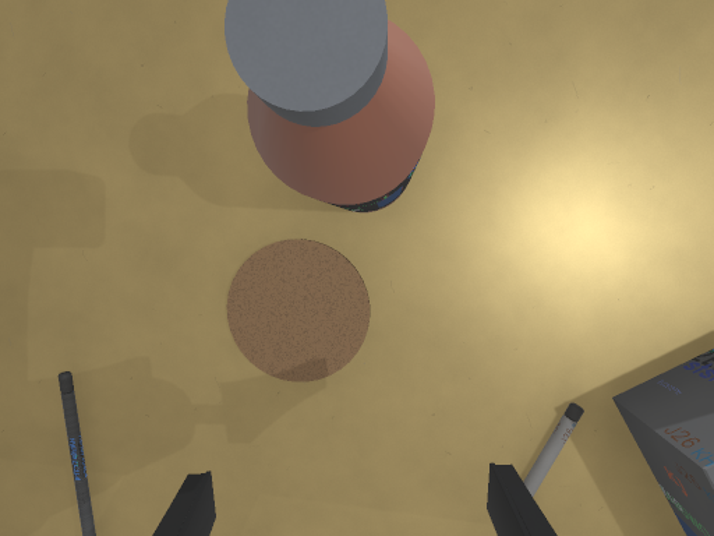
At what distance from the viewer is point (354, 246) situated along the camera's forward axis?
0.264 meters

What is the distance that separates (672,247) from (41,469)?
42.4cm

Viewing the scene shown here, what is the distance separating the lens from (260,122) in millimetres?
120

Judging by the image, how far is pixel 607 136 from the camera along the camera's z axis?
247 millimetres

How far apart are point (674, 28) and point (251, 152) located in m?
0.246

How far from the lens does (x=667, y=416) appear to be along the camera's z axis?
223 mm

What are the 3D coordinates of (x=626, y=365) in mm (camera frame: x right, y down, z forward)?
(160, 58, 259)

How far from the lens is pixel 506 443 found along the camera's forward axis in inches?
10.61

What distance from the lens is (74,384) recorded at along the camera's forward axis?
0.942ft

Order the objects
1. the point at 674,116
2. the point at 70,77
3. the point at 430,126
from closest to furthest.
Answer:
1. the point at 430,126
2. the point at 674,116
3. the point at 70,77

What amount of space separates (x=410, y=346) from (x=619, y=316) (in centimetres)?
12.4

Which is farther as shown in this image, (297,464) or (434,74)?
(297,464)

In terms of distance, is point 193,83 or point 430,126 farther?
point 193,83

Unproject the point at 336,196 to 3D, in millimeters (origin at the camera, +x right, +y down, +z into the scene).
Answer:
(-6, -22, 133)

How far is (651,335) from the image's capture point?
0.256m

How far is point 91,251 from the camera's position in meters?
0.277

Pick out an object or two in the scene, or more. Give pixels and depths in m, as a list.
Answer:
- pen [552, 447]: 0.260 m
- coaster [299, 310]: 0.267 m
- bottle [329, 85]: 0.080 m

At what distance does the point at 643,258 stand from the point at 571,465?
13.2 centimetres
